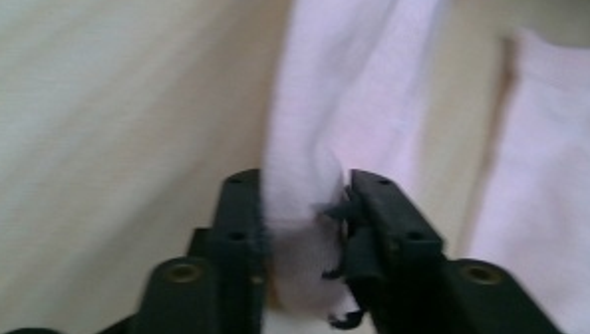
What depth does the camera see the pink sock located at (344, 96) at? Report lengths in mm. -> It's 121 mm away.
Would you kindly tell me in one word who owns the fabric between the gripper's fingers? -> Unknown
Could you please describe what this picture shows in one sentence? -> A black two-fingered gripper is holding a pale pink piece of fabric over a beige surface, with another pale pink piece of fabric lying to the right.
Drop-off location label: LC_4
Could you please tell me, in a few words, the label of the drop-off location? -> LC_4
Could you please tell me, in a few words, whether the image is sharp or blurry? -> Quite blurry.
When you look at this photo, can you tell me which of the two, the surface at (436, 144) or the surface at (418, 325), is positioned farther away from the camera that took it? -> The surface at (436, 144) is the more distant one.
Camera distance of the surface at (114, 293)? Report lengths in mm. -> Estimated at 102 mm.
Would the surface at (193, 102) be more than 300 mm from the camera in this shot? -> No
